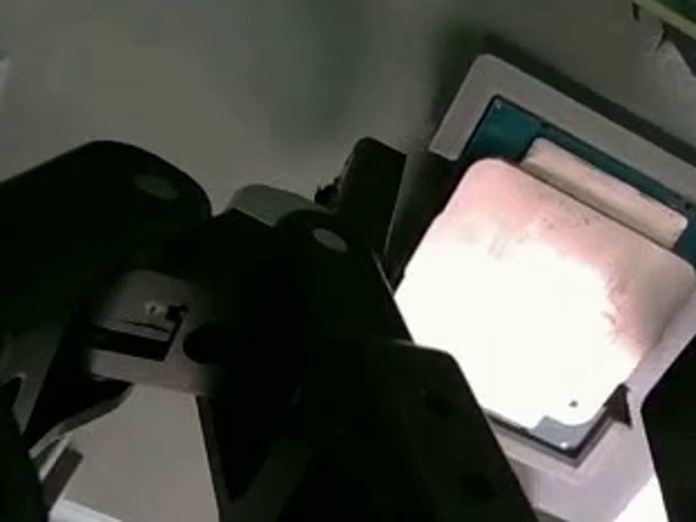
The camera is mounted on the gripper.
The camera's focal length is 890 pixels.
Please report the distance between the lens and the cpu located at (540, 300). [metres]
0.144 metres
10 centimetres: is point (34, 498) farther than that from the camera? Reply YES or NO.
NO
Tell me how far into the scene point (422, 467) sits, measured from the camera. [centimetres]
7.9 centimetres
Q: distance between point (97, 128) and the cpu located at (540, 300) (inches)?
3.2 inches
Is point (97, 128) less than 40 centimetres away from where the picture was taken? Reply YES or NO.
YES
